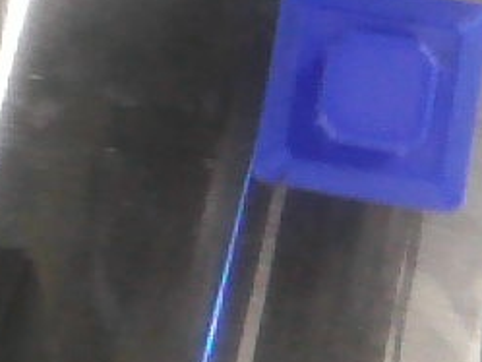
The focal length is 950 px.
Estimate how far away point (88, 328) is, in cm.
26.7
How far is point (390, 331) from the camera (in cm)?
26.4
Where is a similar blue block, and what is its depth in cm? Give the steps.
Pixel: (376, 66)
Edge pixels: (269, 77), (478, 111)
Apparent size = √((478 - 269)² + (111 - 77)²) = 212 px
Physical size ≈ 4.4 cm
Depth = focal length · physical size / apparent size = 950 · 4.4 / 212 = 19.7 cm
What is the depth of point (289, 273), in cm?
26.7
